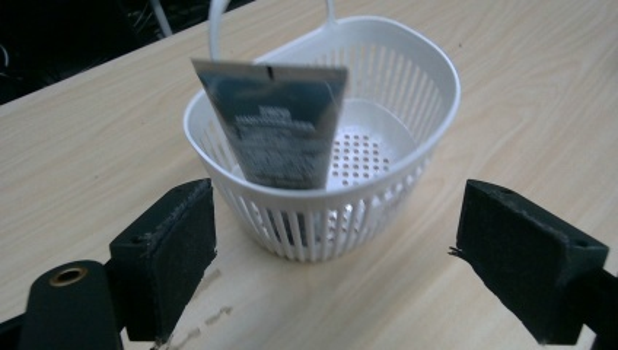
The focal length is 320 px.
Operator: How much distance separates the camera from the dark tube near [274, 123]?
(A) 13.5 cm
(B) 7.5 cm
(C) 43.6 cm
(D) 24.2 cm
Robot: A
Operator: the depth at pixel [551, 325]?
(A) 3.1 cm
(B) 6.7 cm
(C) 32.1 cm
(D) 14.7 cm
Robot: B
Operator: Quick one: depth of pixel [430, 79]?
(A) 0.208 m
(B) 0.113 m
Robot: A
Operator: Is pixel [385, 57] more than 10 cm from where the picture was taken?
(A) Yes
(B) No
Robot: A
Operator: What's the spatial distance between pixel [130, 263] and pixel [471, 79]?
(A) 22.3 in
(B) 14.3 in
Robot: B
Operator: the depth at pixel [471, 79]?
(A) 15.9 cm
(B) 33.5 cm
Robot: B
